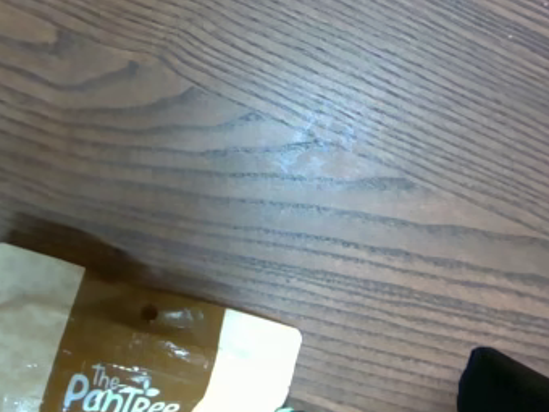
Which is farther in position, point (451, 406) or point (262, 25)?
point (451, 406)

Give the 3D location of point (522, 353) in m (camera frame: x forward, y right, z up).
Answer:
(0.296, 0.128, -0.077)

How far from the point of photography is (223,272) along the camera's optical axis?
0.26 meters

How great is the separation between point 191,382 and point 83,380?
0.05 meters

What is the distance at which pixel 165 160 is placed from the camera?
246 mm

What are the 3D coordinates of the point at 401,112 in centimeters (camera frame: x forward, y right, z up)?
(26.5, 6.1, 4.6)

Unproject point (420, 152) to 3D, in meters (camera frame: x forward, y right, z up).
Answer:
(0.270, 0.071, 0.027)

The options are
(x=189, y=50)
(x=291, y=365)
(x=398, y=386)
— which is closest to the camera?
(x=189, y=50)

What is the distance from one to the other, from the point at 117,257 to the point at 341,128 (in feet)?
0.41

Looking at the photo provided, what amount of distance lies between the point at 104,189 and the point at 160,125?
4.1 centimetres

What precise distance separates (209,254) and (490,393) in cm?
17.7

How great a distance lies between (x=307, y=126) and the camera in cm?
25.7

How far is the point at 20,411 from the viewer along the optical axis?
8.25 inches

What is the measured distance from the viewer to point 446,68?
26.6 cm

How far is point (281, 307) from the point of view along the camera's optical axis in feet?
0.88

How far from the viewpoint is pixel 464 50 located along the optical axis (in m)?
0.27

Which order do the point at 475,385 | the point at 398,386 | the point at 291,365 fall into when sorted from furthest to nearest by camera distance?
1. the point at 398,386
2. the point at 291,365
3. the point at 475,385

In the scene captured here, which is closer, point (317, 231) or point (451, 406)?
point (317, 231)

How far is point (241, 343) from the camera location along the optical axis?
0.25m

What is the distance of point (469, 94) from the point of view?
0.887 feet

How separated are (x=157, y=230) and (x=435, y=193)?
13.9cm

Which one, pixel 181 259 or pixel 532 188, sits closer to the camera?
pixel 181 259

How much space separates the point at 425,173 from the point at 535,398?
19.9 centimetres
